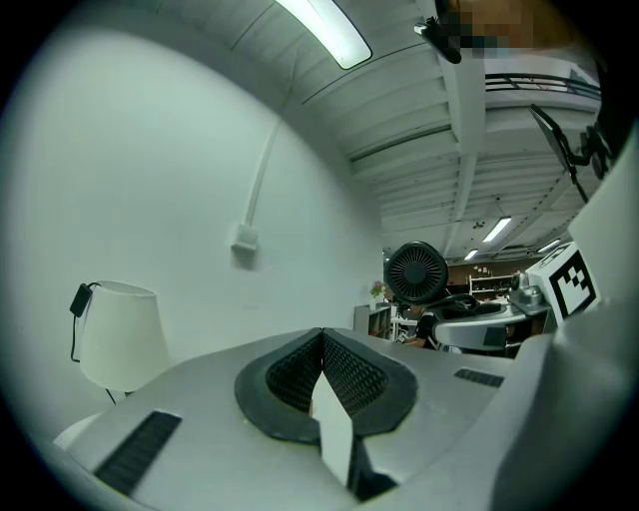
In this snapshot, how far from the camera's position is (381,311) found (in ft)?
5.036

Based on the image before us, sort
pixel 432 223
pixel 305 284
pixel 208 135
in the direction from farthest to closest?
pixel 432 223 > pixel 305 284 > pixel 208 135

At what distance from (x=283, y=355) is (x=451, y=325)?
6.34 inches

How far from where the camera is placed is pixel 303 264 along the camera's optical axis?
2.644ft

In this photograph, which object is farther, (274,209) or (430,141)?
(430,141)

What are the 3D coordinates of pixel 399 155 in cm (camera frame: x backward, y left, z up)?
(-122.5, -77.5, 98.3)

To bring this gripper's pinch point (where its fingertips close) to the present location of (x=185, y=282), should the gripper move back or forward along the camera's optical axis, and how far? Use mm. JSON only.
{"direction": "forward", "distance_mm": 262}

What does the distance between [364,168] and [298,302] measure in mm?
1495

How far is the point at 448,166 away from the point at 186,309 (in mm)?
2557

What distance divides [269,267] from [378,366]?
63.1 cm

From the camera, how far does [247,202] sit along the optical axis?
57.5 cm

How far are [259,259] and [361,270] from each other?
1081mm

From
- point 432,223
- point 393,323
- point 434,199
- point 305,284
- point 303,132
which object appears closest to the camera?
point 305,284

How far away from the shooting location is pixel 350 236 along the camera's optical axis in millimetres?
1323

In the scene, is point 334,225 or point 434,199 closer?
point 334,225

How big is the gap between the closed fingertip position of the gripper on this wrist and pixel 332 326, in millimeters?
966

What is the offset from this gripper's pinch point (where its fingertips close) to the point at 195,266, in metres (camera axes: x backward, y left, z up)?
(-0.294, 0.414, 0.014)

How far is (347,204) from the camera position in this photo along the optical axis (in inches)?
53.18

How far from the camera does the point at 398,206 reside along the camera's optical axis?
2392 millimetres

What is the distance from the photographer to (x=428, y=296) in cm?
13.9

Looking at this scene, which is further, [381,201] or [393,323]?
[393,323]

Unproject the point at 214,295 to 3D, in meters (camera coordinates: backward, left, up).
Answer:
(-0.441, 0.363, -0.140)

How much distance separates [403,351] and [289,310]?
692 millimetres

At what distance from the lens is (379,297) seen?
6.139ft

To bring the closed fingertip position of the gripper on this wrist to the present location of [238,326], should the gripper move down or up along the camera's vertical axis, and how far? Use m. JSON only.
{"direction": "down", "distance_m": 0.216}

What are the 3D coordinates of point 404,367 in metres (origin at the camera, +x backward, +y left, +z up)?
(-0.055, -0.039, -0.053)

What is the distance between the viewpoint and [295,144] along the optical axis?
84.5 centimetres
